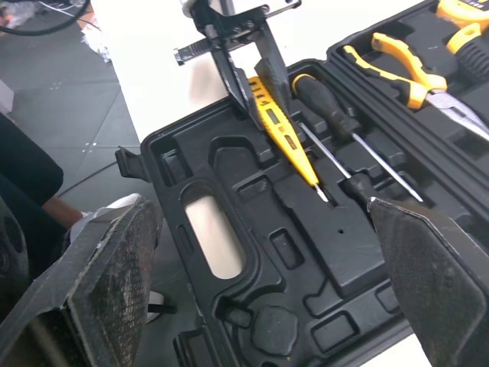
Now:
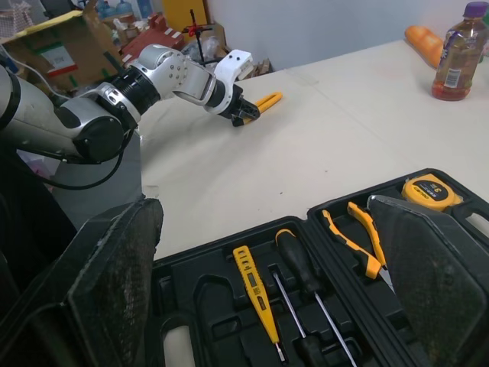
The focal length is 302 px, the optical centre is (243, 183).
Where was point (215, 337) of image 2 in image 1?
[243, 199]
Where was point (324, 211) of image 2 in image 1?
[346, 47]
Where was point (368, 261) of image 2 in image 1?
[411, 89]
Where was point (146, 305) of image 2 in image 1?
on the gripper
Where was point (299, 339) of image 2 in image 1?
[344, 180]
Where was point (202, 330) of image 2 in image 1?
[228, 193]
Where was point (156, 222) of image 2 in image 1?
on the gripper
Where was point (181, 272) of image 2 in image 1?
[187, 140]
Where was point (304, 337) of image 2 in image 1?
[349, 177]
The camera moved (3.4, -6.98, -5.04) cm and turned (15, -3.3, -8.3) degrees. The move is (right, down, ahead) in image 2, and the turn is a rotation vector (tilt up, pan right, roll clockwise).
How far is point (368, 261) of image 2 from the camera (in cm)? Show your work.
In image 1: (411, 89)
Lens distortion: small
Without the rotation = (411, 89) rotated by (-15, 3.3, 8.3) degrees = (434, 195)
Shift in x = 434 - 368 = 66 px
Pixels from centre = 434 - 243 = 191 px
Depth = (focal length * move right - pixels from centre * move ahead) / shift = (302 * 3.4 - 191 * (-5.04)) / 66 = (1026.8 - (-962.64)) / 66 = 1989.44 / 66 = 30.1 cm
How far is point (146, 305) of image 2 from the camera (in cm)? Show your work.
In image 1: it moves with the camera, so can't triangulate
Depth by eye ≈ 8.0 cm
